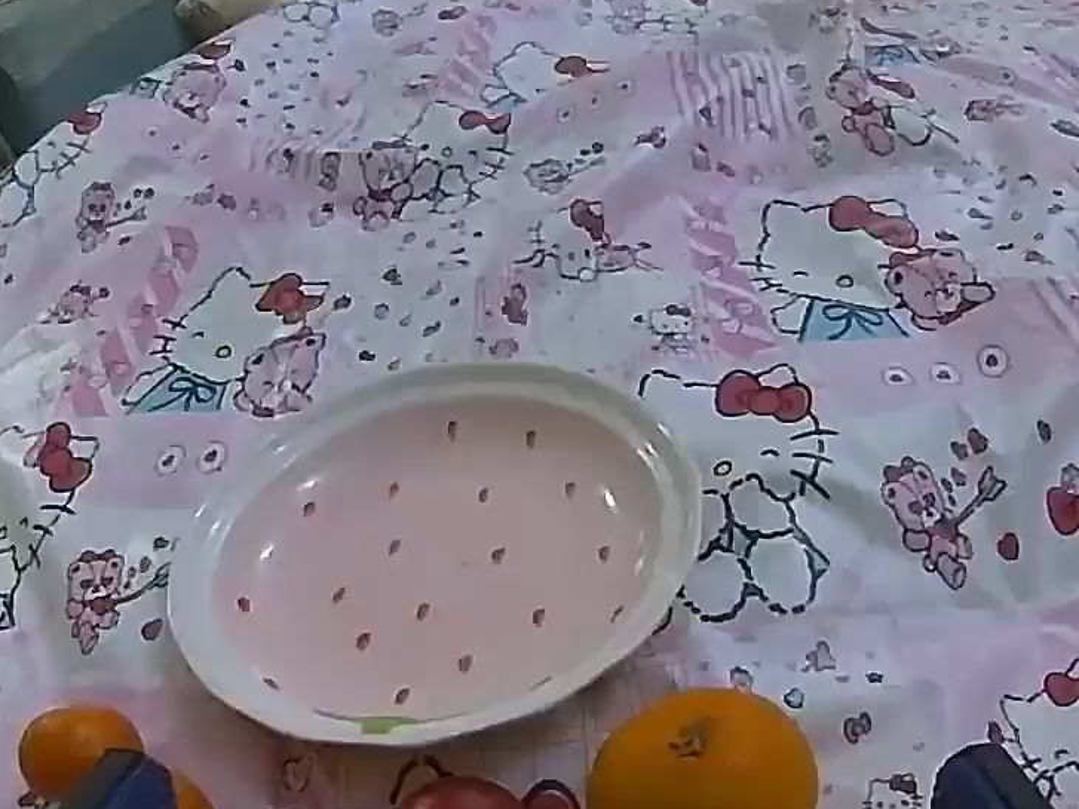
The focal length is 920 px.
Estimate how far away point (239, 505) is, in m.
0.363
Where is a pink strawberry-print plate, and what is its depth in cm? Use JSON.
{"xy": [447, 548], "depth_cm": 35.8}
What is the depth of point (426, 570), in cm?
35.0
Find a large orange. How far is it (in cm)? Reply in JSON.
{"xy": [704, 790], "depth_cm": 21.8}
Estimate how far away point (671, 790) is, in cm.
22.1
